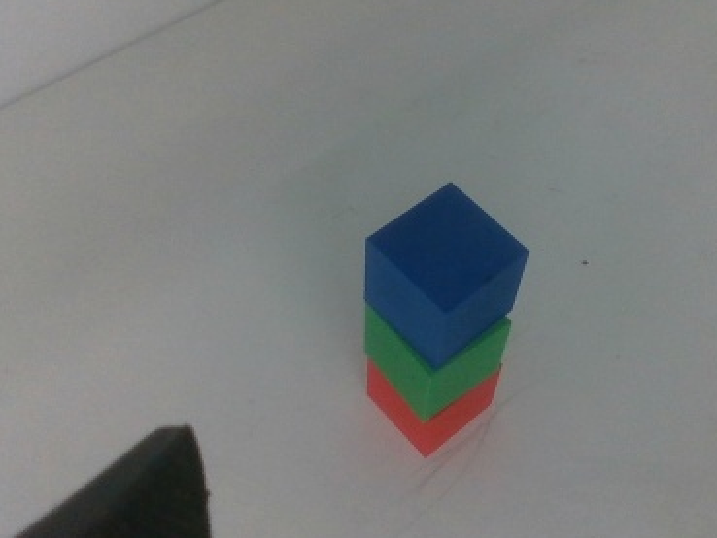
depth of the surface at (409, 463): 48.1 centimetres.
estimated depth of the surface at (63, 197): 60.3 centimetres.
distance from camera to the surface at (626, 323): 52.3 centimetres.
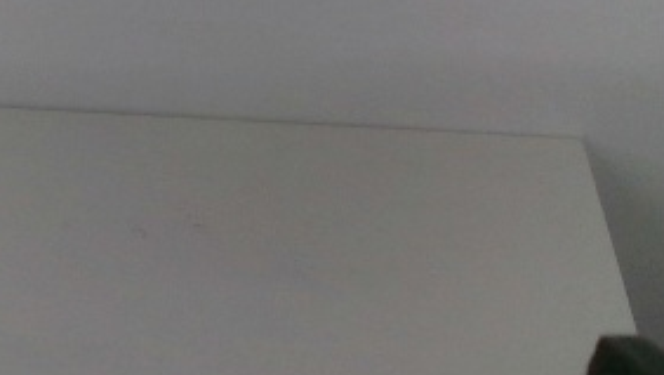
depth of the surface at (596, 277): 59.5 centimetres.
estimated depth of the surface at (210, 60): 61.3 centimetres.
distance from camera to the surface at (599, 64): 62.3 centimetres.
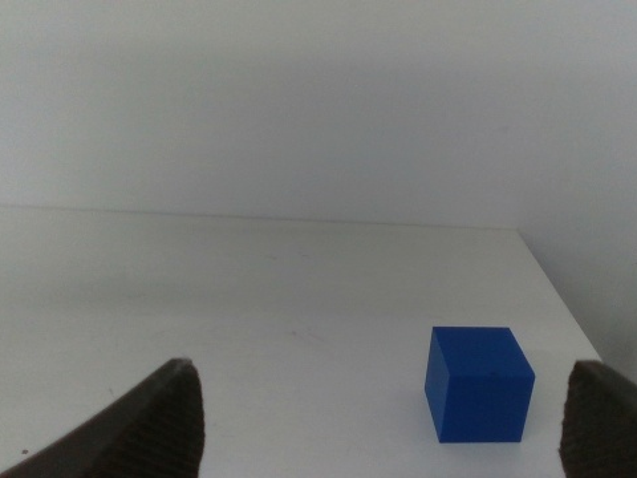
depth of the surface at (118, 182): 64.9 centimetres.
estimated depth of the surface at (64, 197): 65.9 centimetres.
distance from camera to the surface at (264, 379): 40.5 centimetres.
